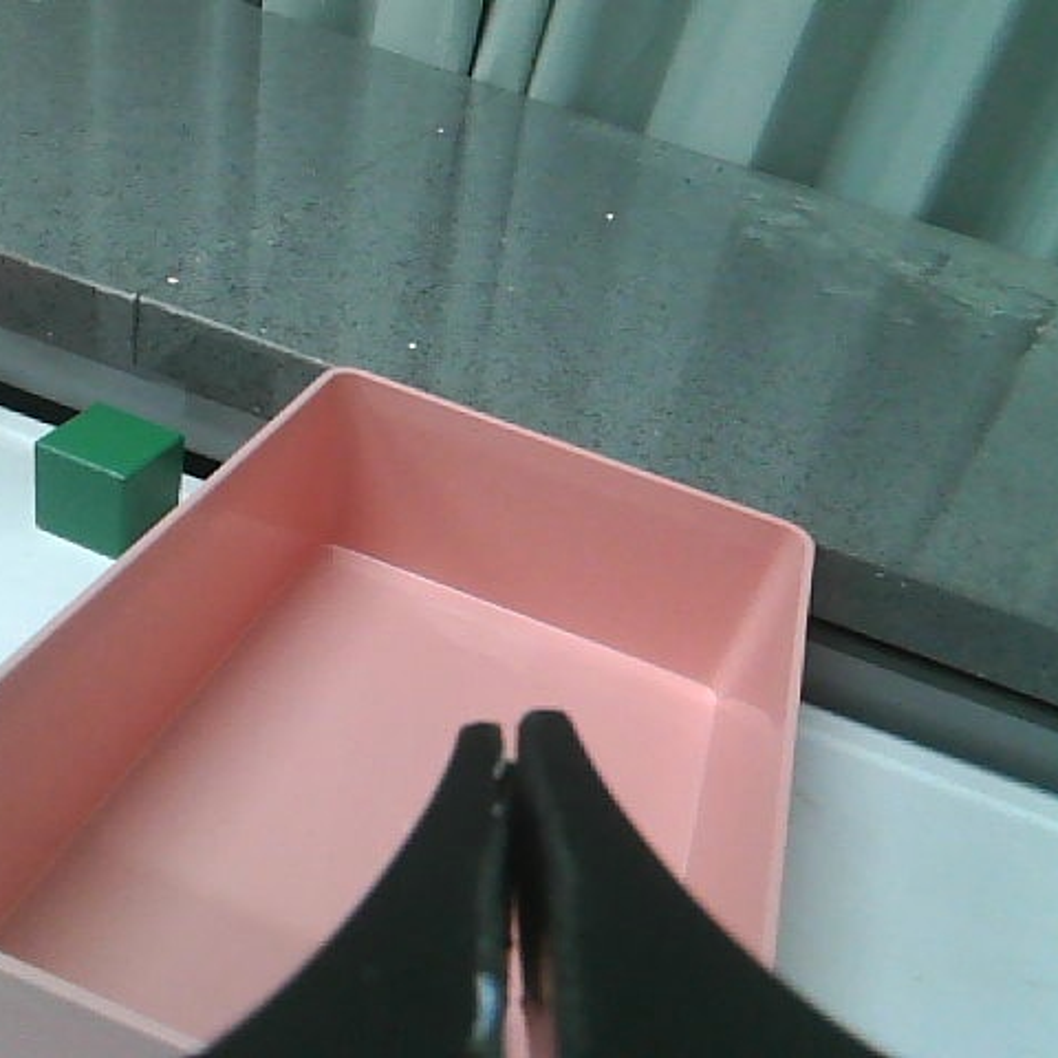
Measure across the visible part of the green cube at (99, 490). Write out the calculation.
Actual size: about 6.6 cm
Endpoints: (79, 542), (129, 415)
Size in pixels = sqrt((129 - 79)^2 + (542 - 415)^2) = 136 px
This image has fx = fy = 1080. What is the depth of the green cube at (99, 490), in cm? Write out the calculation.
Distance from the camera = focal length * actual size / size in pixels = 1080 * 6.6 / 136 = 52.4 cm
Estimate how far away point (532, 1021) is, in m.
0.10
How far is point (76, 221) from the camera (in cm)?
59.6
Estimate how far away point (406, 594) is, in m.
0.55
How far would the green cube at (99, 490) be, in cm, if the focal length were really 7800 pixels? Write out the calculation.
Distance from the camera = focal length * actual size / size in pixels = 7800 * 6.6 / 136 = 378.5 cm
